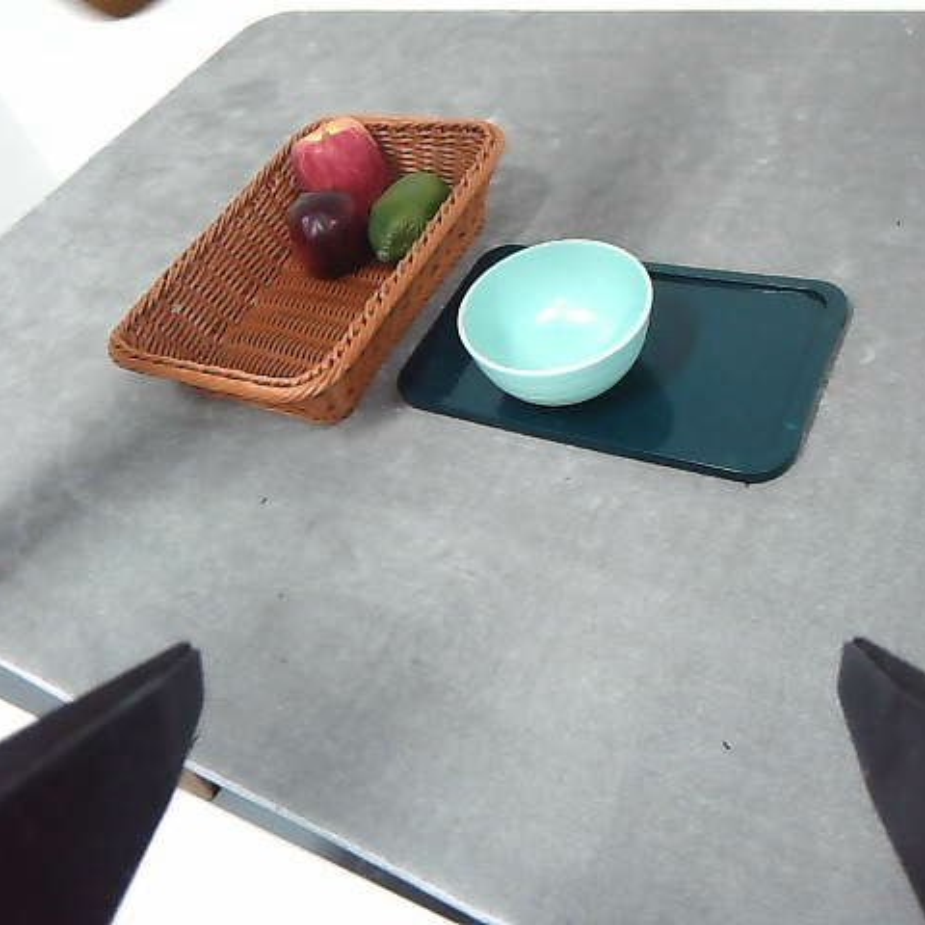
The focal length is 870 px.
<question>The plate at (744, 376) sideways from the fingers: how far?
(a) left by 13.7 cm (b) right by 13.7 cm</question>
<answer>(b)</answer>
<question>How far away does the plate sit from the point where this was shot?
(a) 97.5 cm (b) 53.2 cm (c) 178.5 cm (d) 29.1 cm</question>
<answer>(b)</answer>
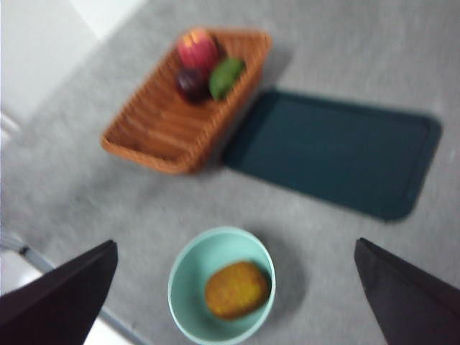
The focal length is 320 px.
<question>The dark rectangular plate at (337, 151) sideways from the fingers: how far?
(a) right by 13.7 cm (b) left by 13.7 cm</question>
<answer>(a)</answer>
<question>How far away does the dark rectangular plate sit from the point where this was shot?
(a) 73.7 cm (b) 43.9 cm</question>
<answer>(b)</answer>
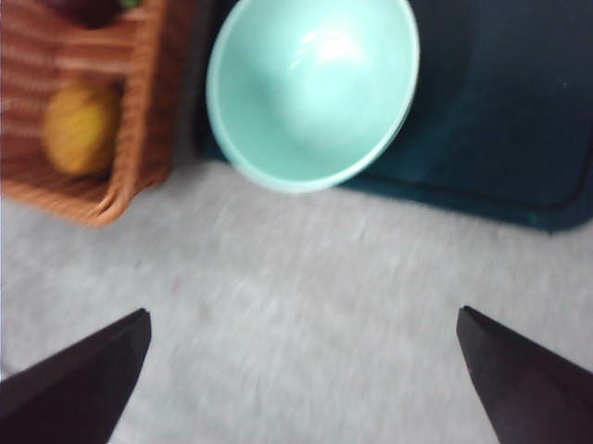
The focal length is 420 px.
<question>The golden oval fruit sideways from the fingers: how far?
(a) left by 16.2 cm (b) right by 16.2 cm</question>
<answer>(a)</answer>
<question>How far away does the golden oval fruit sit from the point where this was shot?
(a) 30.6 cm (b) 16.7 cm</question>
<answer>(a)</answer>
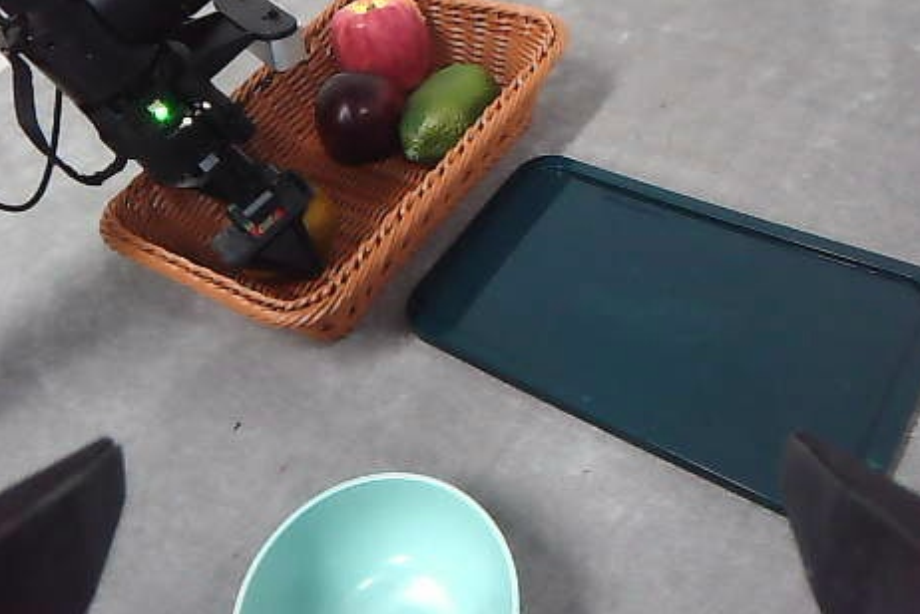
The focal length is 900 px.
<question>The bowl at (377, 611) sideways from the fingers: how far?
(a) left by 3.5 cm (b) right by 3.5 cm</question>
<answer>(a)</answer>
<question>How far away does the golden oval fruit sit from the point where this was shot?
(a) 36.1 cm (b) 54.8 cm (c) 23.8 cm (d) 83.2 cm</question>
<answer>(b)</answer>
